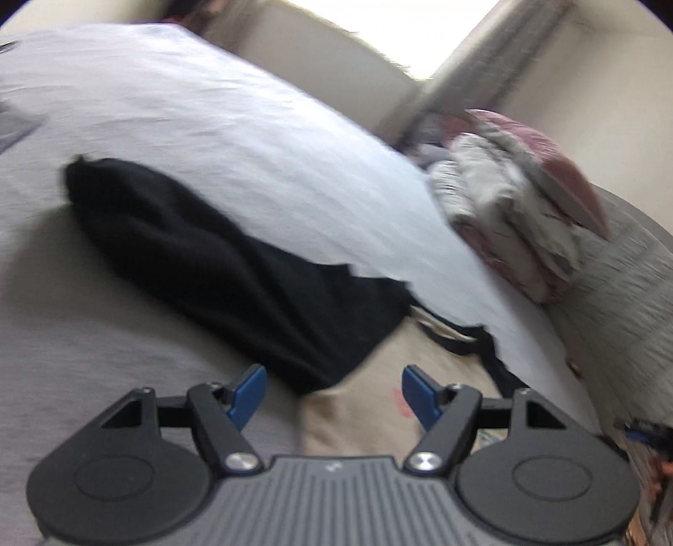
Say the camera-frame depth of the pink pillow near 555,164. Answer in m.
0.637 meters
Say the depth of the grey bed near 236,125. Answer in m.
0.460 meters
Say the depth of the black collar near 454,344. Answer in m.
0.355 meters
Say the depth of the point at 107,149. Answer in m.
0.232 meters
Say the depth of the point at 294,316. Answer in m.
0.231 meters
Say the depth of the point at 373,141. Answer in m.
1.206 meters
